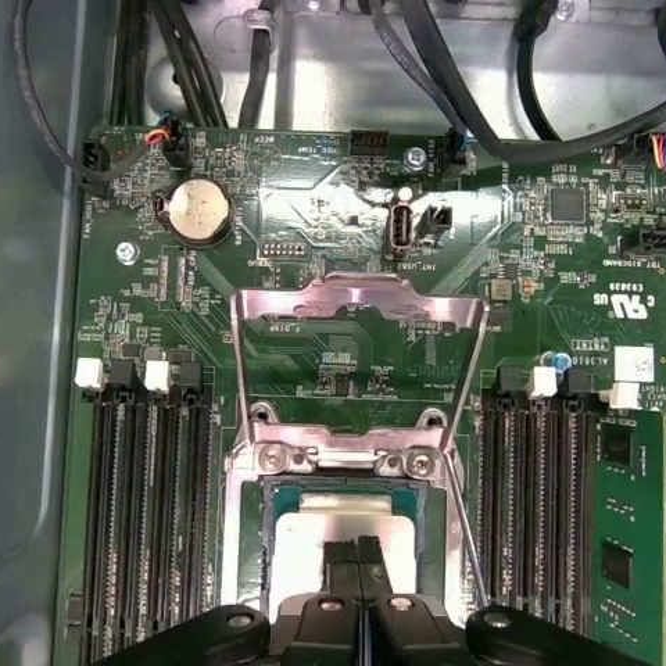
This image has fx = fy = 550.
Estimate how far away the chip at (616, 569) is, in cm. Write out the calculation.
Real size: about 1.1 cm
Edge pixels: (616, 545), (616, 583)
Apparent size = 583 - 545 = 38 px
Depth = focal length * real size / apparent size = 550 * 1.1 / 38 = 15.9 cm
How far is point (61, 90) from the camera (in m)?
0.170
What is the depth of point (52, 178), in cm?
16.7
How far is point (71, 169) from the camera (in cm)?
17.6
